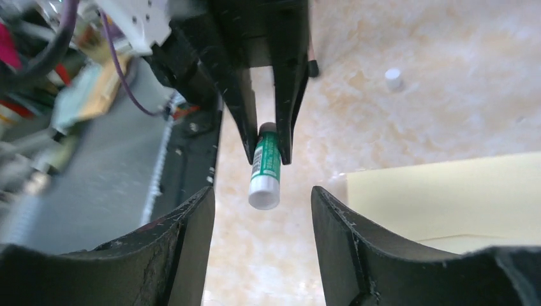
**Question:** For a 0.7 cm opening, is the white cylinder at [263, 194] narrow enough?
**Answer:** No

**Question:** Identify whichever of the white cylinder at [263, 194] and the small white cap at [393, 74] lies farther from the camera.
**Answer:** The small white cap

